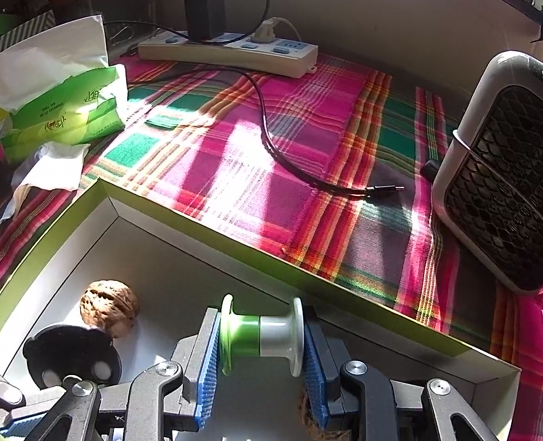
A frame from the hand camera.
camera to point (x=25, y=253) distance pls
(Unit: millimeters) 141 millimeters.
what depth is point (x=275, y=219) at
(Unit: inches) 6.6 inches.
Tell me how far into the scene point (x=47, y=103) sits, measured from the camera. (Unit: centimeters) 19.0 centimeters.
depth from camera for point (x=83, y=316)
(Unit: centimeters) 10.1 centimeters.
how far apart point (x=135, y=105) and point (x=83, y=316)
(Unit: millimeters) 227 millimeters.
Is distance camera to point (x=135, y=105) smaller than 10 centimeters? No.
